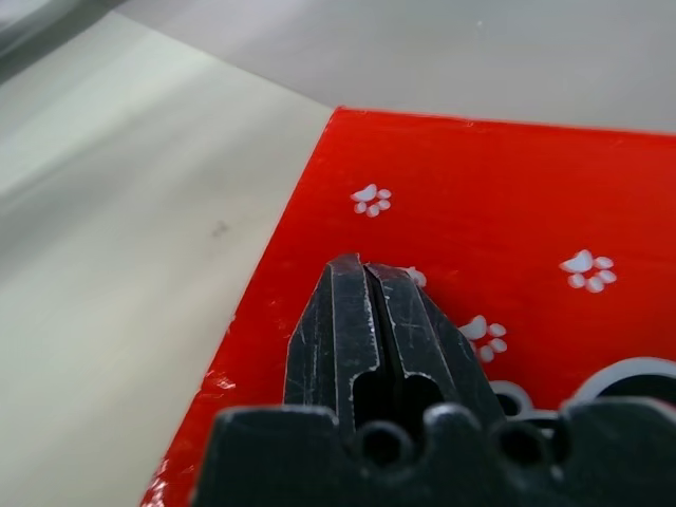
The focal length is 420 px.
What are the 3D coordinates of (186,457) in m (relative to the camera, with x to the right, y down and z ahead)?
(-0.037, 0.051, 0.103)

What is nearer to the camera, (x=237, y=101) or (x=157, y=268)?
(x=157, y=268)

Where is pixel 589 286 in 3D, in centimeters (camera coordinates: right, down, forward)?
(6.0, 0.8, 9.7)

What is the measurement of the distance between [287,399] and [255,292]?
2.37 inches

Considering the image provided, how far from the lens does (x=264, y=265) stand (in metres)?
0.128

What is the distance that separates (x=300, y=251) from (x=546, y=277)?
6.7 cm

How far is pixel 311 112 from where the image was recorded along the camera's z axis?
0.873 feet

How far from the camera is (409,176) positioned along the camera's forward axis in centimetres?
12.7

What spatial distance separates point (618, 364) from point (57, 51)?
46.6 centimetres

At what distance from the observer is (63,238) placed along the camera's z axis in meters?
0.239

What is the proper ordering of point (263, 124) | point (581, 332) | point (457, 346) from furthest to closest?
point (263, 124)
point (581, 332)
point (457, 346)

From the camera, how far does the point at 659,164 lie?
0.342 ft

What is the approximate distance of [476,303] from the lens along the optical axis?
10.3 centimetres

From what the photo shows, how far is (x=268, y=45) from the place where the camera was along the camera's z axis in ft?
1.045

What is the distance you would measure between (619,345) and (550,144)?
57mm

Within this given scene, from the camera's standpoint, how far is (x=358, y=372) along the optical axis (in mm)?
62

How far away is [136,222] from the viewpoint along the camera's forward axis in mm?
236

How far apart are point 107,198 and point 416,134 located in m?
0.203

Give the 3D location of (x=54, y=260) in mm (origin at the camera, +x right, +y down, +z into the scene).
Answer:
(-155, 5, 230)

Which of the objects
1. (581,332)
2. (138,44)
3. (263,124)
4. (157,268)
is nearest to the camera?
(581,332)

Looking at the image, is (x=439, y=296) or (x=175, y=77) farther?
(x=175, y=77)

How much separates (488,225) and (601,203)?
2.8cm
